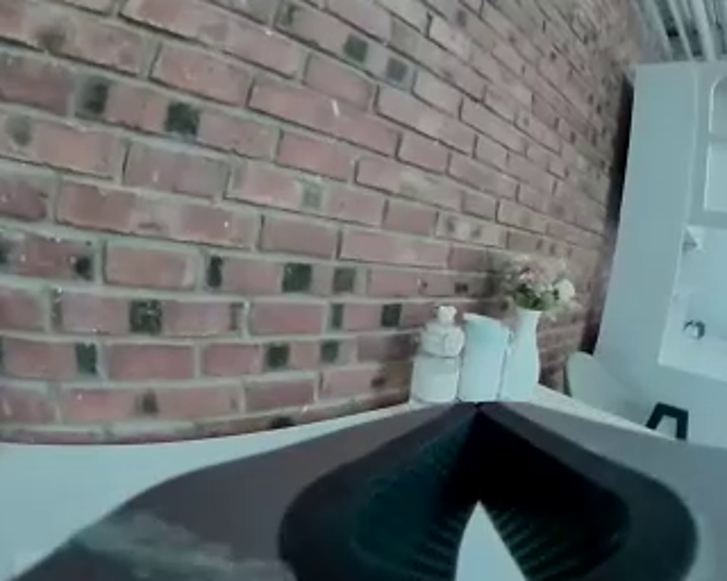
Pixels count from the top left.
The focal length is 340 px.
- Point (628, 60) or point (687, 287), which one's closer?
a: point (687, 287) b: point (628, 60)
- b
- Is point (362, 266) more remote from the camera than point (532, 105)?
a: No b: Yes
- a
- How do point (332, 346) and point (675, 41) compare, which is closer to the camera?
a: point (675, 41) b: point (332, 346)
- b
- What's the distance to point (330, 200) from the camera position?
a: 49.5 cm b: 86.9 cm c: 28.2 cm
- a
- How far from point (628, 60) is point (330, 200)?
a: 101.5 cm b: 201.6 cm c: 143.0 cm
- c
